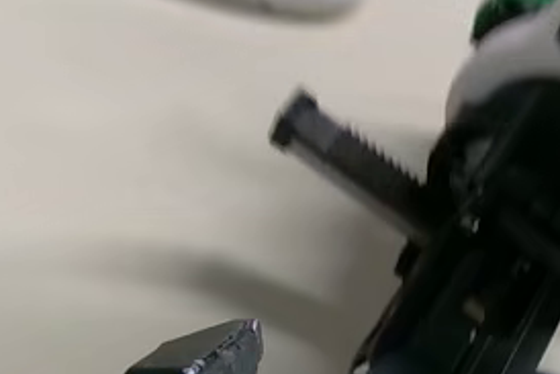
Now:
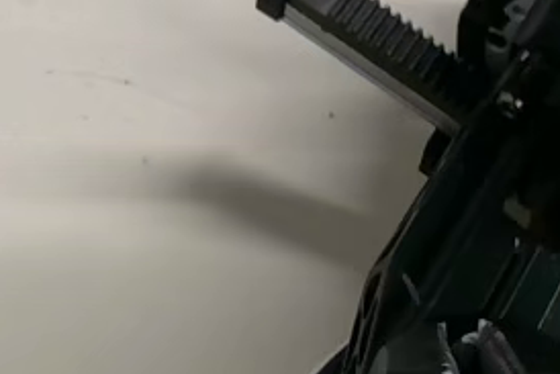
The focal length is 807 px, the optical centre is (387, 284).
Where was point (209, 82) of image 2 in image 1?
[223, 192]
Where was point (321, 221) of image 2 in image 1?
[301, 313]
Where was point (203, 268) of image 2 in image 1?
hidden
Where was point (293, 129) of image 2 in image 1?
[286, 237]
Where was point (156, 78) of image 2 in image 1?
[180, 184]
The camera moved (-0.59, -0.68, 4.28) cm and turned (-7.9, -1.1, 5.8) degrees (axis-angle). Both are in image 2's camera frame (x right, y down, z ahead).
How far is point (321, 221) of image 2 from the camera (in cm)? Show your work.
In image 1: (301, 313)
Lens distortion: small
Corrected for the turn = (301, 313) rotated by (7.9, 1.1, -5.8) degrees = (314, 209)
Shift in y = 209 - 221 = -12 px
Pixels from centre = 209 - 284 = -75 px
Depth = (focal length * move down - pixels from centre * move ahead) / shift = (807 * (-0.68) - (-75) * 4.28) / (-12) = (-548.76 - (-321)) / (-12) = -227.76 / (-12) = 19.0 cm
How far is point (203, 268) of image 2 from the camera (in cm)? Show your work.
In image 1: hidden, so can't triangulate
Depth by eye ~ 18.0 cm
